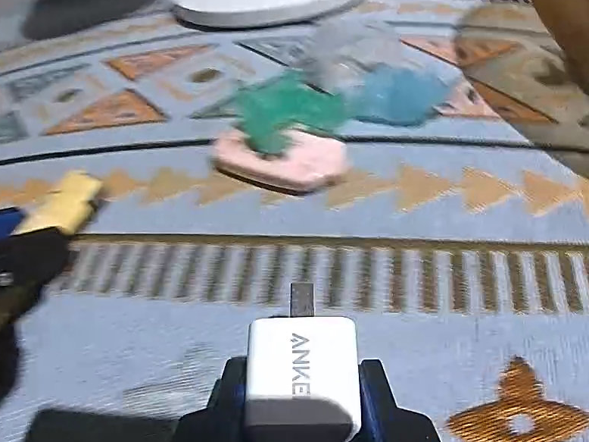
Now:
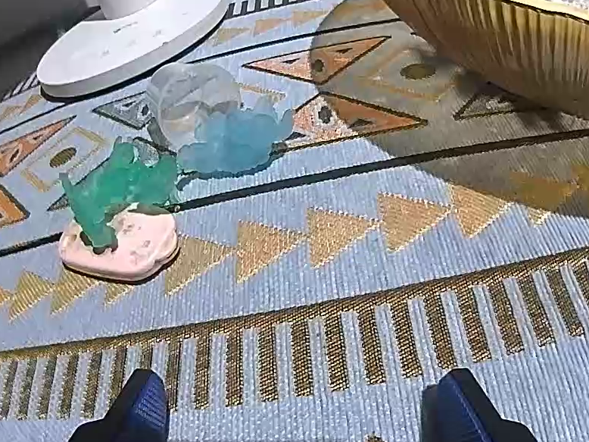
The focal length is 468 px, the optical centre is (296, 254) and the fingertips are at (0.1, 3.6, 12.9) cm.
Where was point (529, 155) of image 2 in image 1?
out of view
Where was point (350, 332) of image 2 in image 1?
[500, 269]
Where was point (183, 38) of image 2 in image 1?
out of view
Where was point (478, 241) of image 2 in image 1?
out of view
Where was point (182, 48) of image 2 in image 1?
[326, 9]
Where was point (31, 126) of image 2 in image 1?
[164, 44]
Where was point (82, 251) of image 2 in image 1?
[245, 155]
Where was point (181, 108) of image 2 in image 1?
[332, 58]
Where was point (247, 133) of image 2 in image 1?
[413, 91]
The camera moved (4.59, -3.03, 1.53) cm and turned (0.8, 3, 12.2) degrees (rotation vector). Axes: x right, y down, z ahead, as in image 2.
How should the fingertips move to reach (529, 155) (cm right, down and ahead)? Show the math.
In image 1: out of view, so can't triangulate
Estimated depth ≈ 16.8 cm
Right of the camera ≈ 9.3 cm
Down from the camera ≈ -3.9 cm
From the fingertips = (right, down, depth) − fingertips = (9.3, -3.9, 16.8) − (0.1, 3.6, 12.9) = (9.2, -7.5, 3.9) cm
Is that point where the fingertips would close? no
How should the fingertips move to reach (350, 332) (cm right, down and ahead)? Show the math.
In image 1: (500, 269)
Lens distortion: too large to triangulate
Estimated depth ≈ 13.9 cm
Right of the camera = (x − centre x) × depth ÷ focal length = (350 − 296) × 13.9 ÷ 468 = 1.6 cm
Down from the camera = (y − centre y) × depth ÷ focal length = (332 − 254) × 13.9 ÷ 468 = 2.3 cm
From the fingertips = (right, down, depth) − fingertips = (1.6, 2.3, 13.9) − (0.1, 3.6, 12.9) = (1.5, -1.3, 1.0) cm
Is that point where the fingertips would close? maybe
